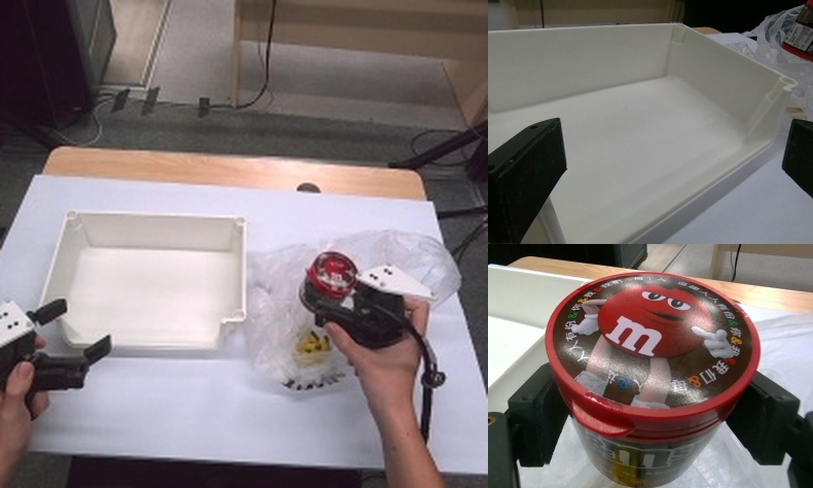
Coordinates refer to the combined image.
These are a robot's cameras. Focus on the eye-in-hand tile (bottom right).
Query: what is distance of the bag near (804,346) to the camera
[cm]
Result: Somewhere near 27.4 centimeters.
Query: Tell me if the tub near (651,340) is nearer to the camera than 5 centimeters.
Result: No
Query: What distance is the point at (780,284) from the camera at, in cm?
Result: Close to 172.2 centimeters.
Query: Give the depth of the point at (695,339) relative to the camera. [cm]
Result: That's 7.2 centimeters.
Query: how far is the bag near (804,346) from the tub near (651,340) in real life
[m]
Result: Best guess: 0.270 meters.
